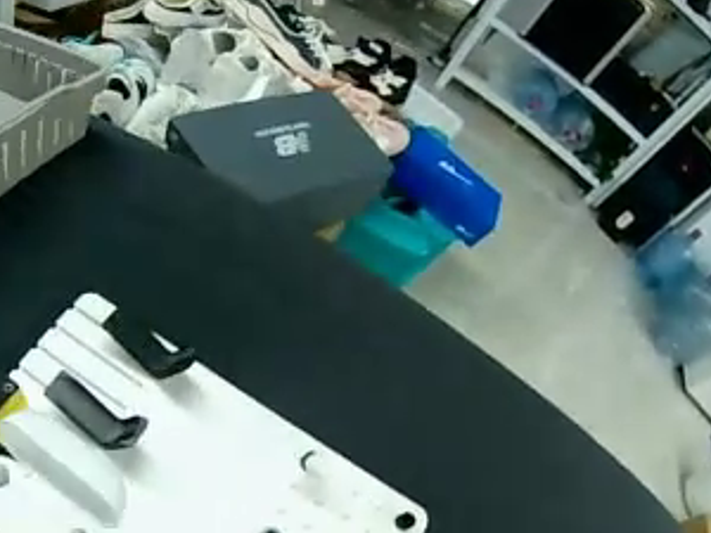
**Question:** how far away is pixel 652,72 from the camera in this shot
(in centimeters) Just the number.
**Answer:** 260.0

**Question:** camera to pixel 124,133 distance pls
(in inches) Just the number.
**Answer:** 18.1

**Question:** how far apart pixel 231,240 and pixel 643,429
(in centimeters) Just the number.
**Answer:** 209.6

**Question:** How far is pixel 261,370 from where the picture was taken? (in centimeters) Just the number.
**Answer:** 35.4

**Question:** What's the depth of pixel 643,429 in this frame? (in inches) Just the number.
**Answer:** 73.0

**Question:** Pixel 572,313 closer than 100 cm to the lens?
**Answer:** no

